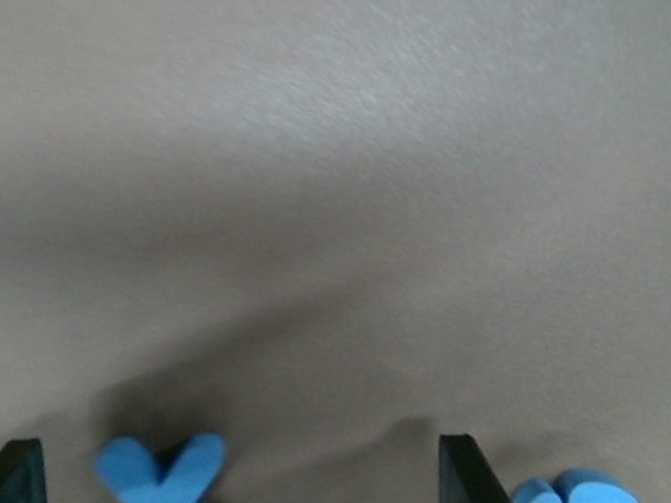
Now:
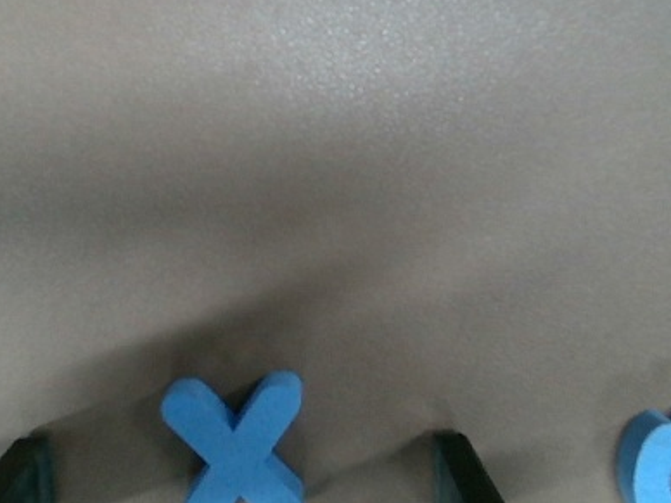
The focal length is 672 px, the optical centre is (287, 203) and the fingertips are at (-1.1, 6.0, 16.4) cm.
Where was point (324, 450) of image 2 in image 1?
out of view
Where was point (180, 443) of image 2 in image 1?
[111, 498]
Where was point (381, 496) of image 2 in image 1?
out of view
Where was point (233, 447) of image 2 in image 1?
[159, 502]
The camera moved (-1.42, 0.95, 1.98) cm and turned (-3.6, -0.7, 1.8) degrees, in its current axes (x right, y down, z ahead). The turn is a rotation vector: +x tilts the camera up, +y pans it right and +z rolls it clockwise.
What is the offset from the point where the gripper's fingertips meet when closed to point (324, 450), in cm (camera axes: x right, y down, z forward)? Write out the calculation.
Match in image 1: out of view, so can't triangulate
Depth by eye ≈ 14.5 cm
Right of the camera = (x − centre x) × depth / focal length = (324 − 287) × 14.5 / 672 = 0.8 cm
Down from the camera = (y − centre y) × depth / focal length = (450 − 203) × 14.5 / 672 = 5.3 cm
From the fingertips = (right, down, depth) − fingertips = (0.8, 5.3, 14.5) − (-1.1, 6.0, 16.4) = (1.9, -0.7, -1.9) cm
Between the fingers? yes
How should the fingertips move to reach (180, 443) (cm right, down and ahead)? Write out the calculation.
Match in image 1: (111, 498)
Lens distortion: small
With the camera's turn undone = (111, 498) rotated by (3.6, 0.7, -1.8) degrees = (132, 453)
Disparity in x = 132 − 180 = -48 px
Pixels from centre = 132 − 287 = -155 px
Depth = (focal length × move right − pixels from centre × move ahead) / disparity = (672 × (-1.42) − (-155) × 1.98) / (-48) = (-954.24 − (-306.9)) / (-48) = -647.34 / (-48) = 13.5 cm
Right of the camera = (x − centre x) × depth / focal length = (180 − 287) × 13.5 / 672 = -2.1 cm
Down from the camera = (y − centre y) × depth / focal length = (443 − 203) × 13.5 / 672 = 4.8 cm
From the fingertips = (right, down, depth) − fingertips = (-2.1, 4.8, 13.5) − (-1.1, 6.0, 16.4) = (-1.0, -1.2, -2.9) cm
Between the fingers? maybe
